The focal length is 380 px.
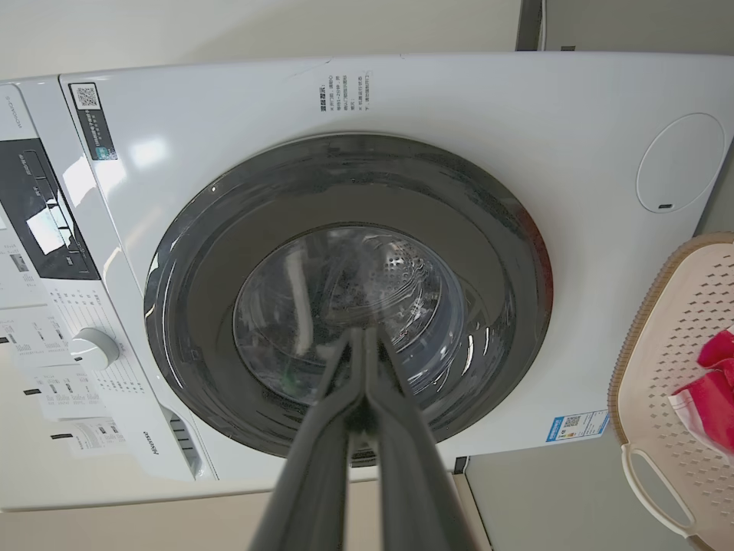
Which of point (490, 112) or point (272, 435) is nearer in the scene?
point (490, 112)

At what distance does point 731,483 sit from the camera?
16.41 inches

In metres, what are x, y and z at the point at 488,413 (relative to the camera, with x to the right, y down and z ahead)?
(0.197, 0.222, 0.596)

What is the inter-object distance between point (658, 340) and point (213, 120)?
1.923 ft

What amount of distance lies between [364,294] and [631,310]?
420 mm

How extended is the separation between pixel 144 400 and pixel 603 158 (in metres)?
0.746

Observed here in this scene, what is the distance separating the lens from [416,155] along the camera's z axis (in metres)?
0.411

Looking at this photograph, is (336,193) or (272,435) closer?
(336,193)

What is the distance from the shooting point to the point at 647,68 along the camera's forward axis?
435 millimetres

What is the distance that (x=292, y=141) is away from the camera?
0.393 metres

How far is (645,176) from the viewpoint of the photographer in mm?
491

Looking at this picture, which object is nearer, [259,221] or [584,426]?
[259,221]

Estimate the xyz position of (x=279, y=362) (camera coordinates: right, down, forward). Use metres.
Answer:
(-0.133, 0.133, 0.567)

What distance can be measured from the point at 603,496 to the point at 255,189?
2.989 feet

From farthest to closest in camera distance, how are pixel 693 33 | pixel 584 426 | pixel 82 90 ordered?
1. pixel 584 426
2. pixel 693 33
3. pixel 82 90

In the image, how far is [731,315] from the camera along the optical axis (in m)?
0.447

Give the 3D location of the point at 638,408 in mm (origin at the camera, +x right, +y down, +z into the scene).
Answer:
(375, 183, 506)

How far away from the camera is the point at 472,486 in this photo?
1.626 metres

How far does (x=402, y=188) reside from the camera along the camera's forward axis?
42.6 centimetres

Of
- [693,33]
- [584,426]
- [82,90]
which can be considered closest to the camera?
[82,90]

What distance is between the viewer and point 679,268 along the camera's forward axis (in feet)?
1.363

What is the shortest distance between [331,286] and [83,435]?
600mm

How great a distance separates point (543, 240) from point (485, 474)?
52.46 inches
